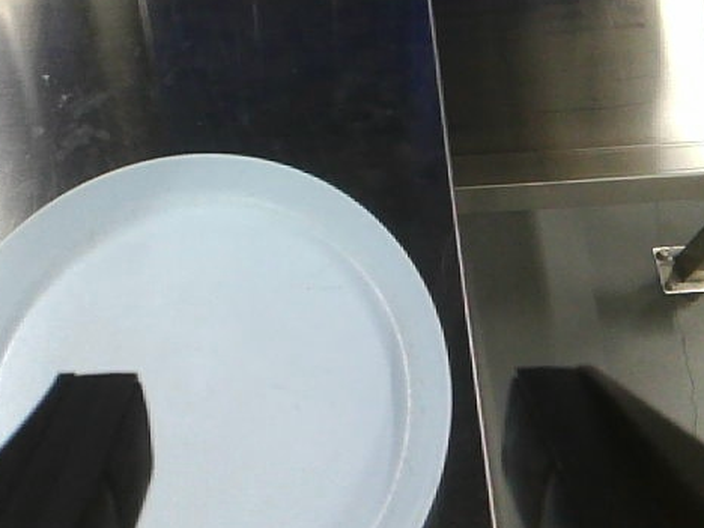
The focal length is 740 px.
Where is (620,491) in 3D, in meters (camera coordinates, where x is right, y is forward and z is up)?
(0.031, 0.089, -0.026)

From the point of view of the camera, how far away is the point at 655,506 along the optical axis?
8.6 centimetres

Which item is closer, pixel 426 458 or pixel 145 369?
pixel 426 458

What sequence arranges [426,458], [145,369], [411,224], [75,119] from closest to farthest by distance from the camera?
[426,458] → [145,369] → [411,224] → [75,119]

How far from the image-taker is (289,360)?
278mm

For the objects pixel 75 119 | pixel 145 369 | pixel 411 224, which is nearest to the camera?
pixel 145 369

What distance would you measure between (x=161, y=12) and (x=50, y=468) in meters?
0.318

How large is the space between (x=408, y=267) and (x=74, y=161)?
0.519 feet

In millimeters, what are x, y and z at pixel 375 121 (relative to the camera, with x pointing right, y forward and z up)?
(10, 327, 64)

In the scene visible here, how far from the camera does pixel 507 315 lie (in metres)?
1.112

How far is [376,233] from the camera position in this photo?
0.284 m

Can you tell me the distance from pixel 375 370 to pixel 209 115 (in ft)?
0.464

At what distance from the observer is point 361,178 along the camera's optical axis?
12.38 inches

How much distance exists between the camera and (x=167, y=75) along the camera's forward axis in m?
0.343

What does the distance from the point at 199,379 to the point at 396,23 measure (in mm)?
191

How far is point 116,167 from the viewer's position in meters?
0.322

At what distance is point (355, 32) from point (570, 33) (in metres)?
0.641

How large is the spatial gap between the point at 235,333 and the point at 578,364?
0.885 m

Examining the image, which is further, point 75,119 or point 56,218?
point 75,119

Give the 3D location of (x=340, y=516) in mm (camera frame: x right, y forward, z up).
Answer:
(-4, 256, -85)

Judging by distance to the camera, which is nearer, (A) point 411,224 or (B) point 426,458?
(B) point 426,458

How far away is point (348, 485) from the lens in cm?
26.0

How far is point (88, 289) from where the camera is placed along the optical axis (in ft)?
0.958
